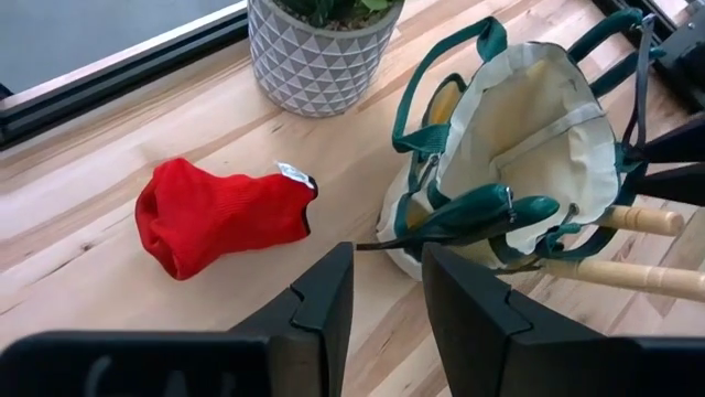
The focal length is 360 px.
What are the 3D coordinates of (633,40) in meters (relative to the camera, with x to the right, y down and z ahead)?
(0.426, -0.246, 0.539)

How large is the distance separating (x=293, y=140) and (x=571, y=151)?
256 mm

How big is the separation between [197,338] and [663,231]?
292 mm

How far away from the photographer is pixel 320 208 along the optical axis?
1.163 ft

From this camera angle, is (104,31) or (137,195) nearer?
(137,195)

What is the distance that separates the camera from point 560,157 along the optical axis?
1.009 feet

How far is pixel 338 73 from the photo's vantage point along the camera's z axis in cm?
30.7

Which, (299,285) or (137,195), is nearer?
(299,285)

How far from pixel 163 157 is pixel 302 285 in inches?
12.35

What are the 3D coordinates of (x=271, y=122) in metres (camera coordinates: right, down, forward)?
(-0.086, -0.081, 0.369)

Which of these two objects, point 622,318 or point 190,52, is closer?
point 190,52

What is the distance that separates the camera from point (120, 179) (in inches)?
12.58

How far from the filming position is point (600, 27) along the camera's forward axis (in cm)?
26.3

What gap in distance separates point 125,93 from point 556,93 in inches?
15.57

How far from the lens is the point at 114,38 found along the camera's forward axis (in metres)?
1.273

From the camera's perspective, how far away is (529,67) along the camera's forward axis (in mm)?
295

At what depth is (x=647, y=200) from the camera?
1.491 ft
